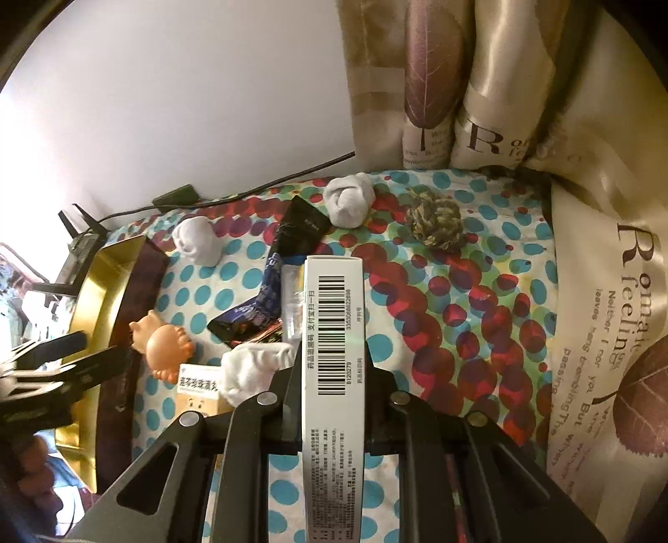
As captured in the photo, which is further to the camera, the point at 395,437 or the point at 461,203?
the point at 461,203

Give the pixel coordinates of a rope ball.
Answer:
[434, 224]

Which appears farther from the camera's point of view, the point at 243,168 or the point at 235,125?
the point at 243,168

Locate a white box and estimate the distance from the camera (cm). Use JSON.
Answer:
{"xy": [334, 326], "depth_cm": 7.7}

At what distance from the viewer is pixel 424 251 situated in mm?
231

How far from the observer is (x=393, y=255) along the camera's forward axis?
0.235 m

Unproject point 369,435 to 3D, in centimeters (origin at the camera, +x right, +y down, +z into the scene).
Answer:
(1.2, 4.8, 7.0)

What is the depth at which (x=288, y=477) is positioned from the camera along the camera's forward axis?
15.7cm

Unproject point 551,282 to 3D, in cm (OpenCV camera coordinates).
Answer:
(21.3, -0.1, 18.3)

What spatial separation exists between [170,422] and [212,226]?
24.9 cm

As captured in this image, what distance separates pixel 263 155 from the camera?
298mm

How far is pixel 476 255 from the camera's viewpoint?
218 millimetres

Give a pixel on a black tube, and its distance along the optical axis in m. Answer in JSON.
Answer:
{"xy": [301, 230], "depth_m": 0.246}

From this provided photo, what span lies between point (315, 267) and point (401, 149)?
258mm

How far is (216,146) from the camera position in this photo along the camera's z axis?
0.928 feet

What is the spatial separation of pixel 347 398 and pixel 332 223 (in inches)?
8.21

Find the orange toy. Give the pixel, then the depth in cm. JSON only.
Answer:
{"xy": [167, 343], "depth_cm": 19.6}

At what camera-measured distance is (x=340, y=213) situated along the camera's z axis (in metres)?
0.239

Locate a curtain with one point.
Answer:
[606, 293]

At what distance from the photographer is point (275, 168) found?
31.4 cm

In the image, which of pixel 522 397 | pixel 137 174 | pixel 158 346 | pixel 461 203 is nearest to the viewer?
pixel 522 397
